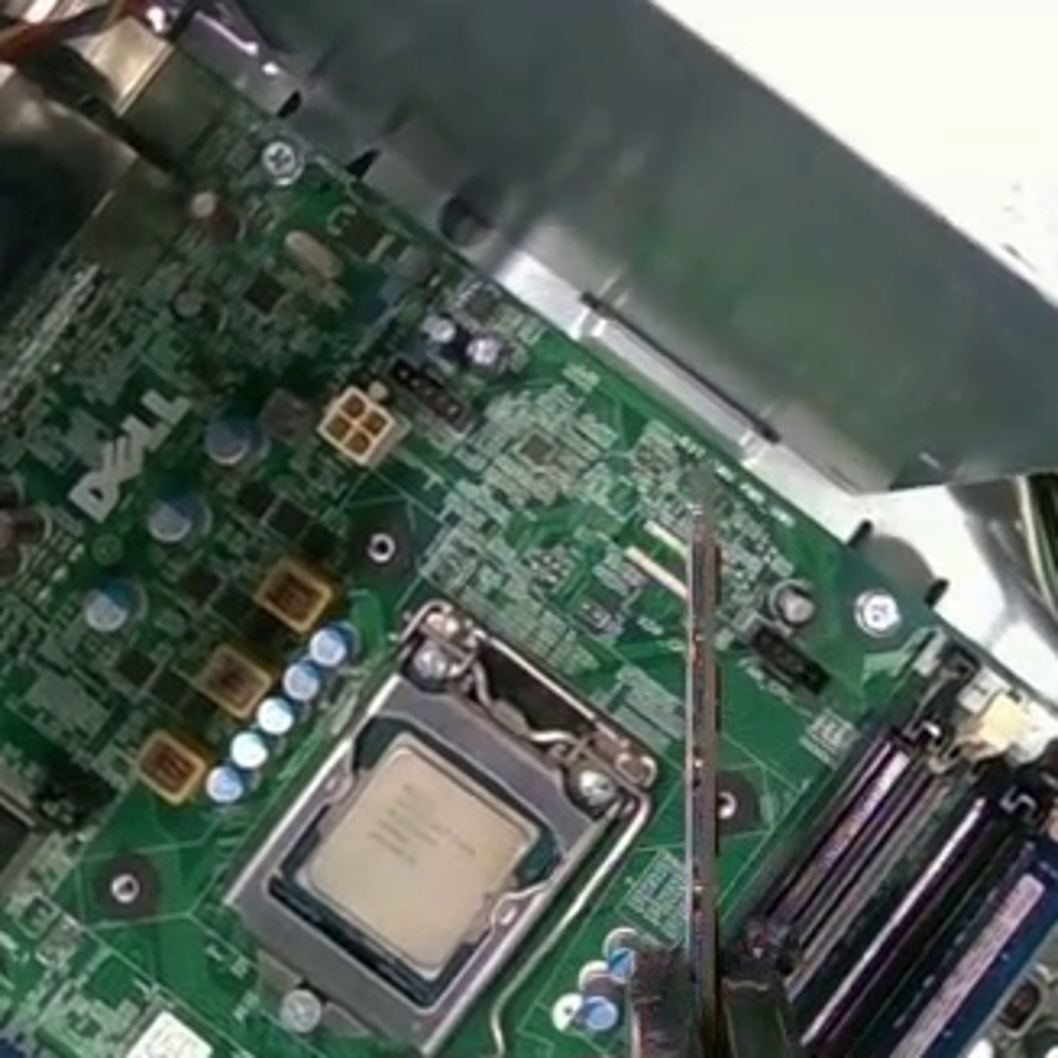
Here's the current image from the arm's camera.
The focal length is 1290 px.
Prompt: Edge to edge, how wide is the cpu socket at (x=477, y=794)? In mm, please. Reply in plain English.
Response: The cpu socket at (x=477, y=794) measures 50 mm across.

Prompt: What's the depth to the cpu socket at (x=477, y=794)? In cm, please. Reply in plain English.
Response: Seen from the camera, the cpu socket at (x=477, y=794) lies at a depth of 22.2 cm.

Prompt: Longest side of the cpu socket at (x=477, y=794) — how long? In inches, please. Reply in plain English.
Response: The span of the cpu socket at (x=477, y=794) along its longest direction is 2.8 in.

